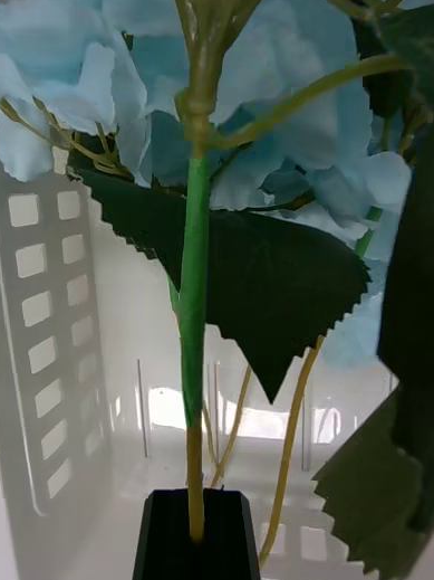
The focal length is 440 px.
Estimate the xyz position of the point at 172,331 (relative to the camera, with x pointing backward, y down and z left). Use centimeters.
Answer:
(-27.9, 2.6, 2.9)

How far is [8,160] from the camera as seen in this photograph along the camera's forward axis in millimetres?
151

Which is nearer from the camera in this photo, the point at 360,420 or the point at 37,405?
the point at 37,405

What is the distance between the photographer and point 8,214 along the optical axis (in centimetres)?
19.8

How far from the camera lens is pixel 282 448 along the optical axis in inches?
11.33

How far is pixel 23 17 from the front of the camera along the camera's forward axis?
9.9 centimetres

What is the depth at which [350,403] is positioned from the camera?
27.3cm

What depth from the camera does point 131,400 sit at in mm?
296

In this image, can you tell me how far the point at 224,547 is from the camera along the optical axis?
91mm

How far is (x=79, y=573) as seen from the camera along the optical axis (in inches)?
10.03

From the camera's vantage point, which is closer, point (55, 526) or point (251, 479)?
point (55, 526)

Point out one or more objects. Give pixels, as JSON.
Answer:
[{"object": "blue flower", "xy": [100, 72]}]

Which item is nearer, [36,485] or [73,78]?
[73,78]

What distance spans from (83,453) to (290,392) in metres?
0.135

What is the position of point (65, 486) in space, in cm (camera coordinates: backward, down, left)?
(-25.2, 11.5, 8.8)

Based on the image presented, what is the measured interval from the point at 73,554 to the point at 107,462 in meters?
0.059

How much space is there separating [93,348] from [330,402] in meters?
0.153
